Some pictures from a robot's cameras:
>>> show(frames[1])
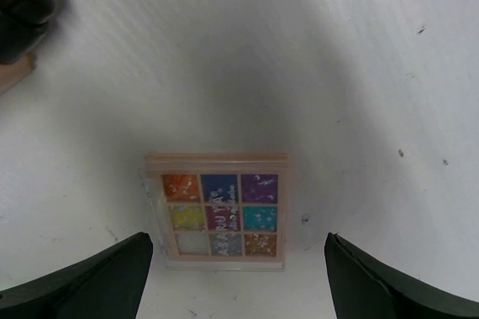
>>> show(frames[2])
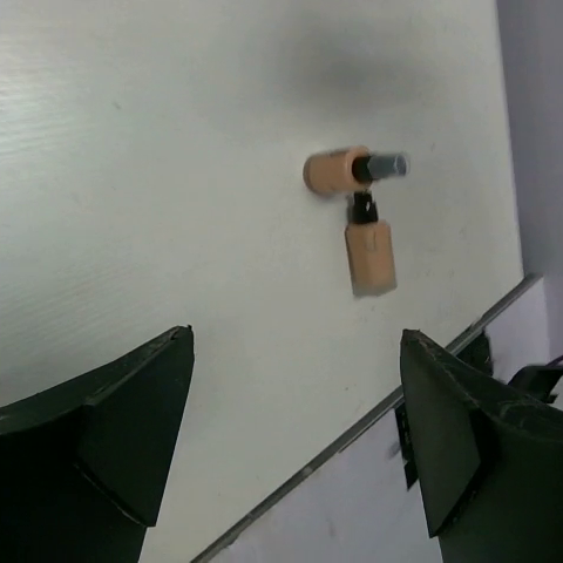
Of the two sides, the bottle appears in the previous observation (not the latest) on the left.
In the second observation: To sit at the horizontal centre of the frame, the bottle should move left.
